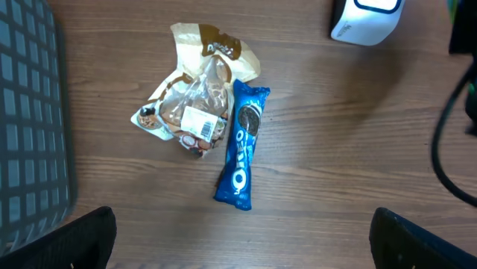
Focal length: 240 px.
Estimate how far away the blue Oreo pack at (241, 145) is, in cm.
36.7
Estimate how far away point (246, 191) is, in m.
0.363
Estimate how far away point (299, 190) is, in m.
0.404
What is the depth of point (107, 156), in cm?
38.7
